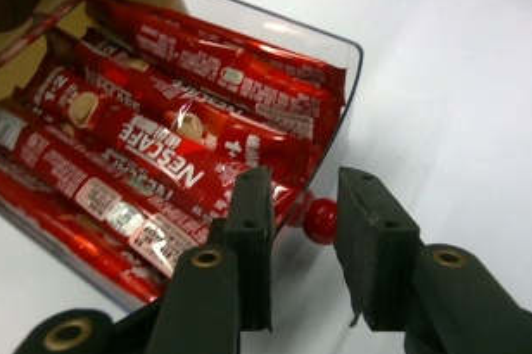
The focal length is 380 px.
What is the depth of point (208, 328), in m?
0.05
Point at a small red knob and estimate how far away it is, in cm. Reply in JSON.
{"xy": [318, 221], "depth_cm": 12.0}
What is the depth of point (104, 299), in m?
0.18
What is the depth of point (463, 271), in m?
0.07
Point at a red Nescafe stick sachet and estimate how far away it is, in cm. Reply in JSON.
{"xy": [23, 194], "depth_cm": 13.0}
